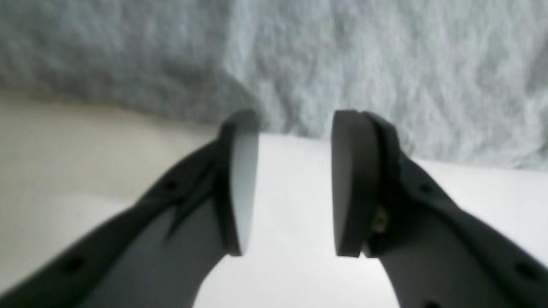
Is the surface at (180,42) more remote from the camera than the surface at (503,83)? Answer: no
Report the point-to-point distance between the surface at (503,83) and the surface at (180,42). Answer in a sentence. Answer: The distance is about 6 in.
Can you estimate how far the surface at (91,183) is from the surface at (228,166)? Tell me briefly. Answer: Somewhere around 2 in.
